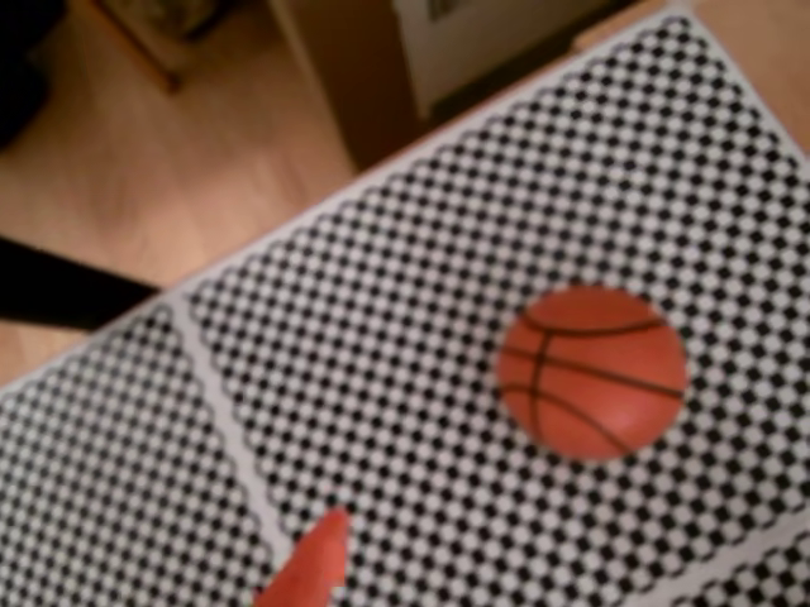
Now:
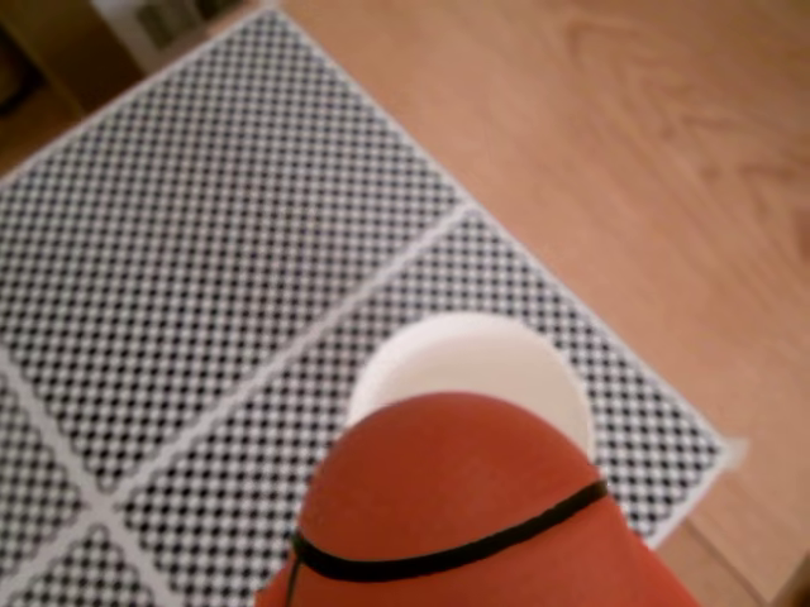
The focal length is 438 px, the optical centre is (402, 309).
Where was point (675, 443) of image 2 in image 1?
out of view
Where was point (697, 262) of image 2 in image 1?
out of view
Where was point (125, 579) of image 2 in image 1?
out of view
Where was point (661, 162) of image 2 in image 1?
out of view
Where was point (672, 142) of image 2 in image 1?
out of view
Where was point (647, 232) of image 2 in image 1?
out of view
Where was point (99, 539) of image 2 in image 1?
out of view
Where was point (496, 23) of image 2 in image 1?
out of view
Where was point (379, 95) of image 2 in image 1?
out of view
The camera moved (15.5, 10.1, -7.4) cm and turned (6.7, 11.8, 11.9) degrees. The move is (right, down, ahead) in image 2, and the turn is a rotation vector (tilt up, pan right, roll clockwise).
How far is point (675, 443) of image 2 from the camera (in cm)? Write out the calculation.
Same point in image 1: out of view, so can't triangulate
Depth ~ 25.0 cm
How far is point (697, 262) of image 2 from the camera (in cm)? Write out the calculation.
Same point in image 1: out of view, so can't triangulate
Depth ~ 28.2 cm
